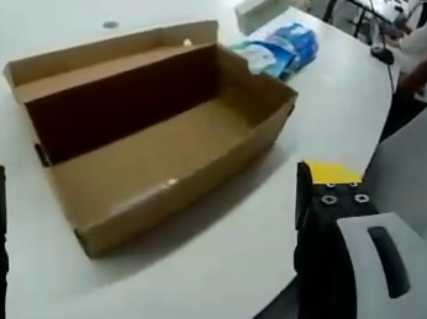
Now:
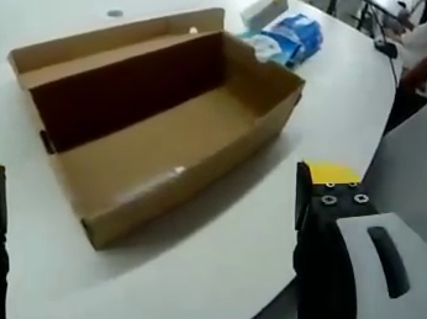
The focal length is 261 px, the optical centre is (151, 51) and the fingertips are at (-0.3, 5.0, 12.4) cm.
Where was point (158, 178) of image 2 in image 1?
[150, 190]
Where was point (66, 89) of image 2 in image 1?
[60, 102]
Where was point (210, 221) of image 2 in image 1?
[203, 230]
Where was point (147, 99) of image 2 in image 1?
[141, 111]
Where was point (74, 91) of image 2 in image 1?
[69, 105]
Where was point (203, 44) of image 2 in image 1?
[196, 57]
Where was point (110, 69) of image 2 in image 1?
[105, 82]
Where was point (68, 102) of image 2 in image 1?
[63, 116]
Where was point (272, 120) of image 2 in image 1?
[265, 130]
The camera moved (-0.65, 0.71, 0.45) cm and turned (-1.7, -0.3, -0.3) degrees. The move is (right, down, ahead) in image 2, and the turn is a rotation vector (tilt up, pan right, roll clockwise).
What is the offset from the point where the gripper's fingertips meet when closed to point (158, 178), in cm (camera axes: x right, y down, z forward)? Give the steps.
Same point in image 1: (150, 190)
Lens distortion: too large to triangulate
Estimated depth ≈ 26.2 cm
Right of the camera ≈ 0.7 cm
Down from the camera ≈ 13.8 cm
Offset = (right, down, depth) − fingertips = (0.7, 13.8, 26.2) − (-0.3, 5.0, 12.4) = (1.0, 8.8, 13.8) cm
Is that point where the fingertips would close? no
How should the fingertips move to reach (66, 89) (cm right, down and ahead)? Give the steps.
Same point in image 1: (60, 102)
Lens distortion: small
Corrected for the turn = (60, 102) rotated by (1.7, 0.3, 0.3) degrees = (62, 93)
Parallax in x = 62 − 66 = -4 px, too small to triangulate
Estimated depth ≈ 27.0 cm
Right of the camera ≈ -9.3 cm
Down from the camera ≈ 4.1 cm
Offset = (right, down, depth) − fingertips = (-9.3, 4.1, 27.0) − (-0.3, 5.0, 12.4) = (-9.0, -0.9, 14.6) cm
Is that point where the fingertips would close? no
